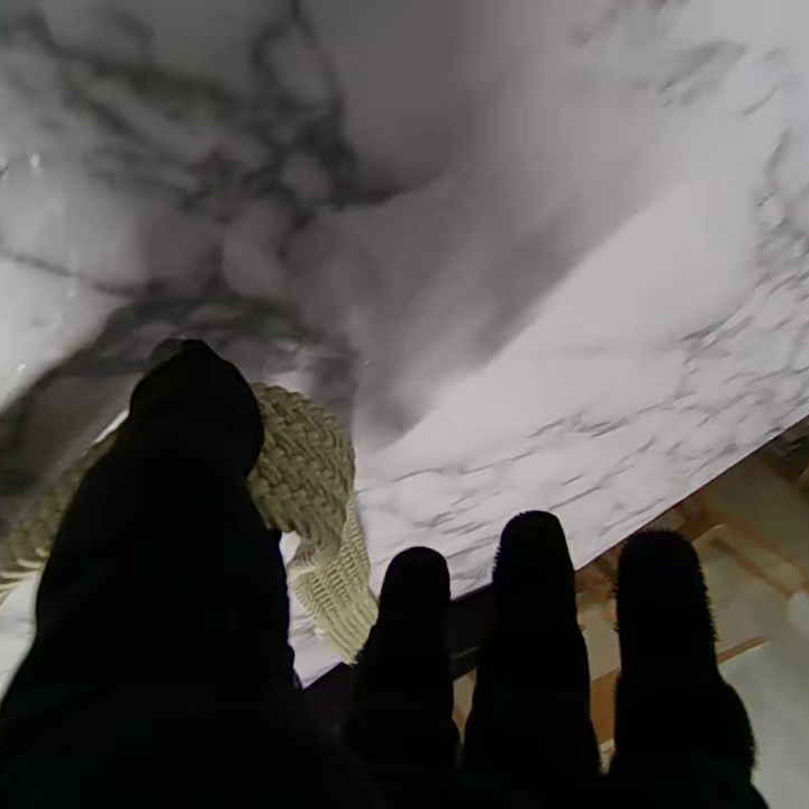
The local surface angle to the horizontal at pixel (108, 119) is 0 deg.
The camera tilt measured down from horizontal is 30 deg.
